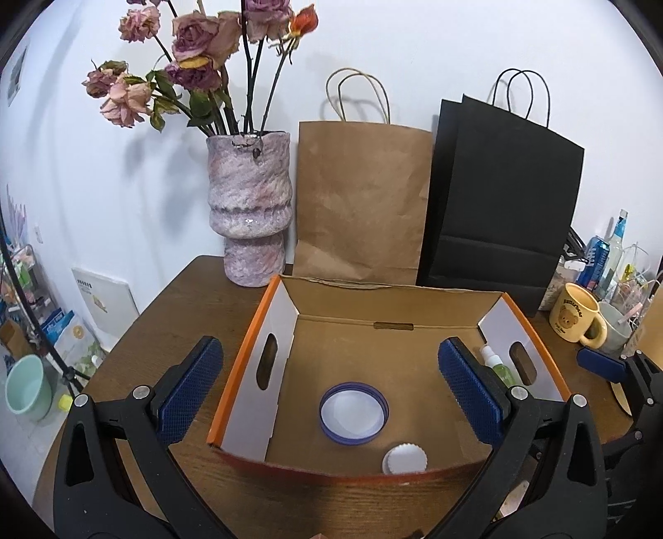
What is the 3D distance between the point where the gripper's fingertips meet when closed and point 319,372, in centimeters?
16.4

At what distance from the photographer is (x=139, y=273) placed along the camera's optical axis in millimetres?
574

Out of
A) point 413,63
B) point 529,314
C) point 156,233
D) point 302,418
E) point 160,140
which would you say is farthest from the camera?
point 156,233

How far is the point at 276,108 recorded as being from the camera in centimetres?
36.3

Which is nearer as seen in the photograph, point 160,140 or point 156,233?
point 160,140

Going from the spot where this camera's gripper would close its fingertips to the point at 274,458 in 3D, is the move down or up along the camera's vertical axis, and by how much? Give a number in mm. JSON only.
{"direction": "down", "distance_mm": 138}

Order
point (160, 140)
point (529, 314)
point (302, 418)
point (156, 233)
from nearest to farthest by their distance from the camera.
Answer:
point (302, 418)
point (529, 314)
point (160, 140)
point (156, 233)

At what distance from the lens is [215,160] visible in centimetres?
29.7

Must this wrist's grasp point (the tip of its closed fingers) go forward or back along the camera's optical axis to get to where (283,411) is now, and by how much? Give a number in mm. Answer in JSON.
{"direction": "forward", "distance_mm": 88}

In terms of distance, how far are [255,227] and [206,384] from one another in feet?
0.91

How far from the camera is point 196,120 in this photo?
26.9cm

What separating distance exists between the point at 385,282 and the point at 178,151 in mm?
465

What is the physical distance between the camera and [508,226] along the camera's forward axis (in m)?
0.31

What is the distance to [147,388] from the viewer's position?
0.197ft

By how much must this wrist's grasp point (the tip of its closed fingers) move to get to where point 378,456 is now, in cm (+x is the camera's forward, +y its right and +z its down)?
(5.1, 4.4, 14.2)

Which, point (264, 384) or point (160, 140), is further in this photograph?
point (160, 140)

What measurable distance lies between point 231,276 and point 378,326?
0.25m

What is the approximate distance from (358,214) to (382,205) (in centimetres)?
3.9

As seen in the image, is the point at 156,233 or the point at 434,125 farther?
the point at 156,233

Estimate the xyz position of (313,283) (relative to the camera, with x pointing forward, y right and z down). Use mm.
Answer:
(319, -21, 26)

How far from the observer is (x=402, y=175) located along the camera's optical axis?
13.41 inches

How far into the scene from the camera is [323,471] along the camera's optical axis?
0.547 ft

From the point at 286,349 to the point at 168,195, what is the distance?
0.42m

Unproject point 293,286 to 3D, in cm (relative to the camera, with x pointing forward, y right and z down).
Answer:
(32.2, -4.7, 3.0)

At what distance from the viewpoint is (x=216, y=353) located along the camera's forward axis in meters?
0.10

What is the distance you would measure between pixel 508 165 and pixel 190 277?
542 millimetres

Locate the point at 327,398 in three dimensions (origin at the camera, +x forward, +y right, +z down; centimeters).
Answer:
(23.4, -0.3, 13.8)
